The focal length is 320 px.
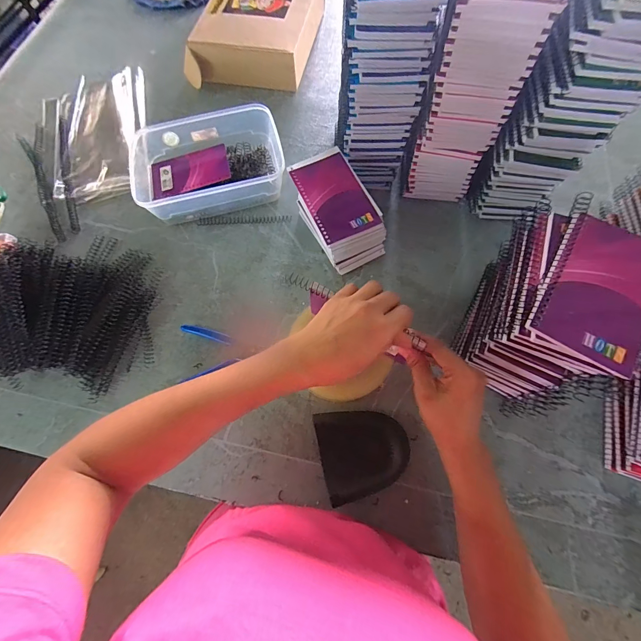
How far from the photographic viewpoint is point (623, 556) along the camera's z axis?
14.97 inches

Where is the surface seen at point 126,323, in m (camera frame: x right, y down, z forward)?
(-0.276, 0.003, 0.451)

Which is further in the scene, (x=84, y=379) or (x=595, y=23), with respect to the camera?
(x=84, y=379)

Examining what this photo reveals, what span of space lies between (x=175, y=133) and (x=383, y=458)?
1.937ft

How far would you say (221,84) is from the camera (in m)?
0.609

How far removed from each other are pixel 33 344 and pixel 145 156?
36.3 cm

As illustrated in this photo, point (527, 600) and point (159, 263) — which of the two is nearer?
point (527, 600)

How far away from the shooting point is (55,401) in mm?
442

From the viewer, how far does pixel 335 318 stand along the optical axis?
0.917 ft

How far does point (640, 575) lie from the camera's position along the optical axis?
1.231ft

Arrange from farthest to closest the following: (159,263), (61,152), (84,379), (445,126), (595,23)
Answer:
(61,152) > (159,263) > (84,379) > (445,126) > (595,23)

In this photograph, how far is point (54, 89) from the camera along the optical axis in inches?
25.74

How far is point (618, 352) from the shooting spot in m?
0.261

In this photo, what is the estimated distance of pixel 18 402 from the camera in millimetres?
442

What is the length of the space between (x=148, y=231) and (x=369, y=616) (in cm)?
55.4

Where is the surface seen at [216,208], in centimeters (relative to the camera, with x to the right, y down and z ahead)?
(-17.4, -18.7, 51.9)

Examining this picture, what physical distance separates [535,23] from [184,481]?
0.612m

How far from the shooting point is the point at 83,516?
0.223 metres

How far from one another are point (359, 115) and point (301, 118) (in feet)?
0.791

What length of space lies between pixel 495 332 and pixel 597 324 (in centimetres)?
8.3

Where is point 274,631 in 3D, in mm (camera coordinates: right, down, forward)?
(-25, 166, 183)

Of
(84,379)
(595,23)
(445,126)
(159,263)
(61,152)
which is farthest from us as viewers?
(61,152)

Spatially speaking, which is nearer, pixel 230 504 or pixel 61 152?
pixel 230 504
